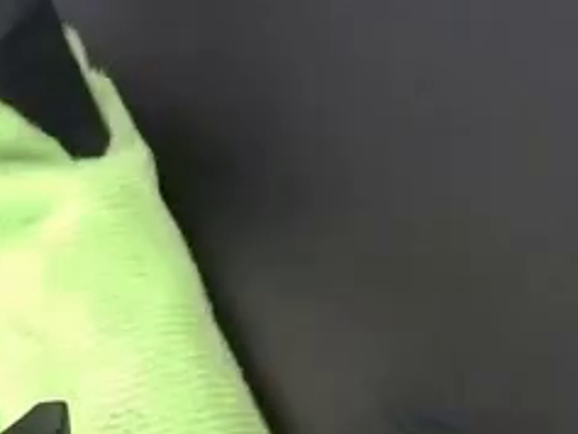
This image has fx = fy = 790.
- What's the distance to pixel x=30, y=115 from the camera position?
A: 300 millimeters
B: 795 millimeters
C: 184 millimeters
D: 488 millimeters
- C
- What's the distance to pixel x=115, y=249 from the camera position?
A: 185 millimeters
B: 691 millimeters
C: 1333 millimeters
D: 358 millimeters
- A
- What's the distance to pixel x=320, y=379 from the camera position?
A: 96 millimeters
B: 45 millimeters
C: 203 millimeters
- C
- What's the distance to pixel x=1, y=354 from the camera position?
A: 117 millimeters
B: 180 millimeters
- B
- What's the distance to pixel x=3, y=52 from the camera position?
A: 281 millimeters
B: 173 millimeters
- B
